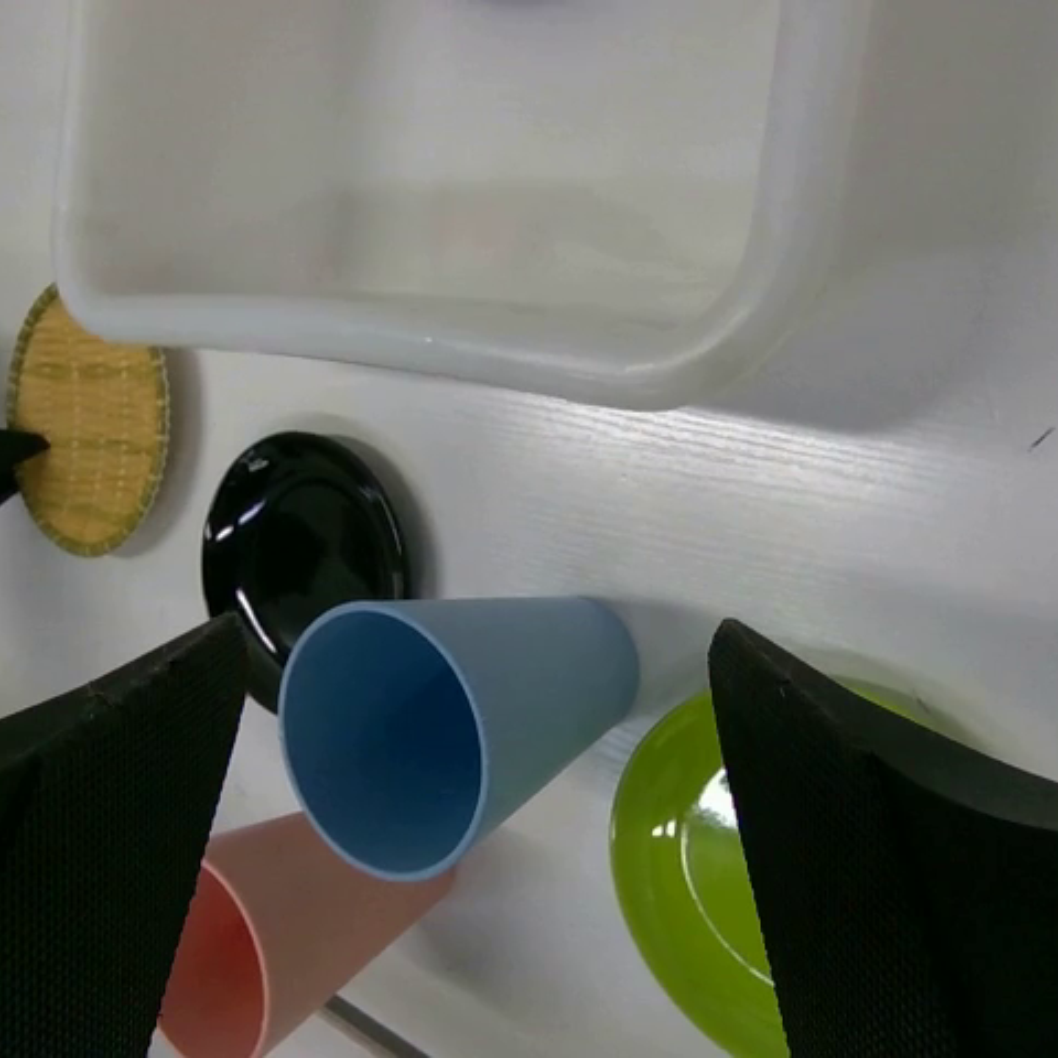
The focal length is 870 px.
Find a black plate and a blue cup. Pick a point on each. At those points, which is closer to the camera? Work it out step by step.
Black plate: at (303, 538), depth ~ 44.8 cm
Blue cup: at (430, 715), depth ~ 33.9 cm
Compare the depths: 33.9 < 44.8
Closer: blue cup
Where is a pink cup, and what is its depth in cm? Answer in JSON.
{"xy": [283, 924], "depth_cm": 31.6}
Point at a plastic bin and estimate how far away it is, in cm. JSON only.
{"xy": [552, 197], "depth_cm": 36.4}
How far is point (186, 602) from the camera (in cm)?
52.1
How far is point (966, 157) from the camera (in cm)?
28.0
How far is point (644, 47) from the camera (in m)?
0.34
